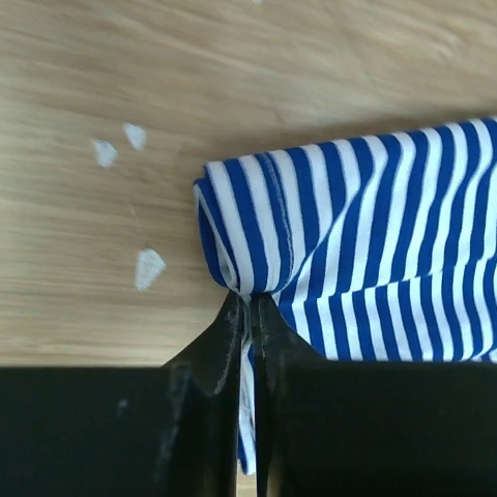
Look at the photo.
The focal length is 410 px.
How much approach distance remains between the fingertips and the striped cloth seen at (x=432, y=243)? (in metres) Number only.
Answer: 0.018
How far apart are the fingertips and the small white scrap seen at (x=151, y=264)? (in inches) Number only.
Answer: 1.5
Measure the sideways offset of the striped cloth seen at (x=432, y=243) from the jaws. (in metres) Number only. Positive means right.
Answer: 0.069
